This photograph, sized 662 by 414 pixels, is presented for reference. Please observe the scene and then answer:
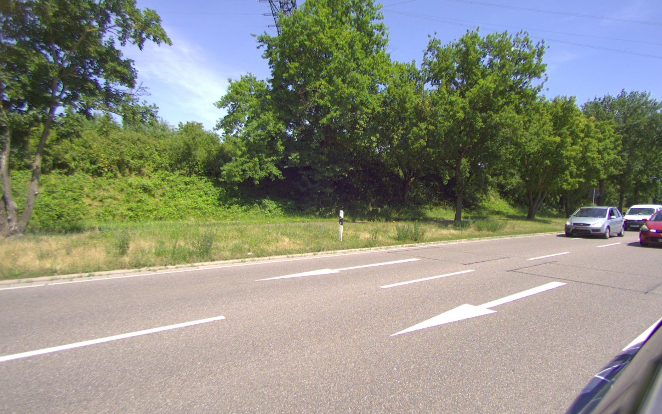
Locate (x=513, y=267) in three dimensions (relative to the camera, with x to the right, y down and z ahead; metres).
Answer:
(4.37, 1.38, 8.53)

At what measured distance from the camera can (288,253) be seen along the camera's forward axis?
33.4ft

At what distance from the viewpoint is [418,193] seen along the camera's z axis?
117 ft

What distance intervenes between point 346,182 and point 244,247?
2042 centimetres

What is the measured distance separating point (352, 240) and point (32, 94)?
960 centimetres

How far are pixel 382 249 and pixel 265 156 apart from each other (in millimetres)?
10998

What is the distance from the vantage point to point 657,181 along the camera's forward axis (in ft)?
176

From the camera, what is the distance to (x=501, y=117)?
52.7 feet

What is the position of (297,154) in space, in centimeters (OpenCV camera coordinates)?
(-201, -299, 2080)

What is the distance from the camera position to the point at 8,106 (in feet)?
28.6

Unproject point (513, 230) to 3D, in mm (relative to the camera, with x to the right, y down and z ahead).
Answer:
(9675, 1190, 18875)

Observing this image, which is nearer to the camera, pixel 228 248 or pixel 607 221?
pixel 228 248

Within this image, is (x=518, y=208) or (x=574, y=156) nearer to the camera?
(x=574, y=156)

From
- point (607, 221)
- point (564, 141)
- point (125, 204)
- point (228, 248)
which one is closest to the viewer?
point (228, 248)

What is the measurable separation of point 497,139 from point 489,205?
22870mm

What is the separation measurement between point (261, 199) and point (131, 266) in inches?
539

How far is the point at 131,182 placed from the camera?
1817cm

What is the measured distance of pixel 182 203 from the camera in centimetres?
1795

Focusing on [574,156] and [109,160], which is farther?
[574,156]

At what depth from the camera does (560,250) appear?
11737 mm

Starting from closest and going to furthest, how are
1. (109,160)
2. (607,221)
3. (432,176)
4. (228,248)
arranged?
(228,248) → (607,221) → (109,160) → (432,176)

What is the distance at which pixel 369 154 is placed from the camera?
98.6ft

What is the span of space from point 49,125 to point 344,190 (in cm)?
2158
